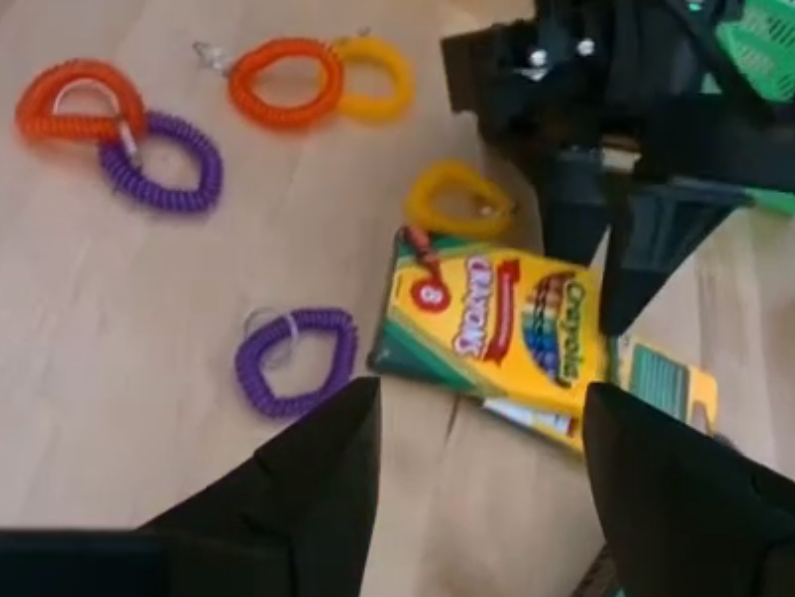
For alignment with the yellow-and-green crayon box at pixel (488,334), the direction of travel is right.
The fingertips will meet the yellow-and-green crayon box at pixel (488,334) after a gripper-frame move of 2 cm to the right, 6 cm down and 16 cm forward.
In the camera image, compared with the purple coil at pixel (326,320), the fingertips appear lower.
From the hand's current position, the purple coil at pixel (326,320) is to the left.
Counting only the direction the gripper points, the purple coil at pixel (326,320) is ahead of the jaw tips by 15 cm.
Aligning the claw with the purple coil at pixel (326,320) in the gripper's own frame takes 5 cm to the left and 5 cm down.
